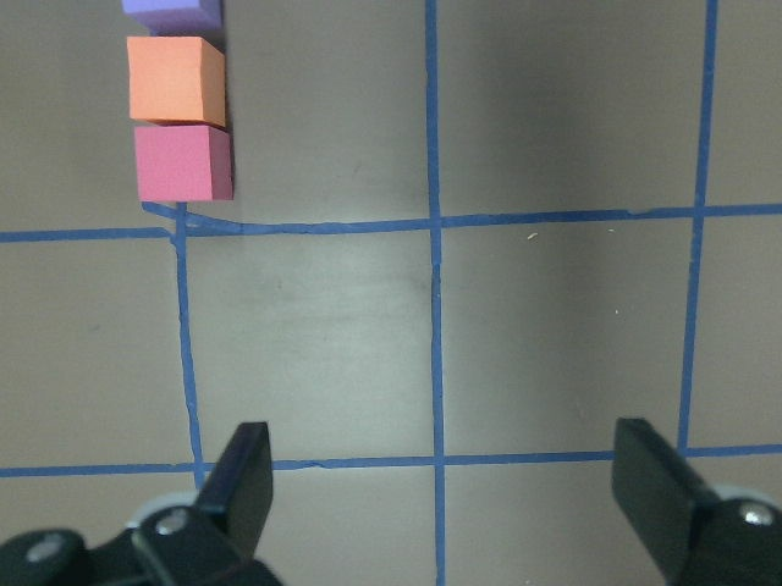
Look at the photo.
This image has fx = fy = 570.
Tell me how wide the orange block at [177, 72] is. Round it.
0.07 m
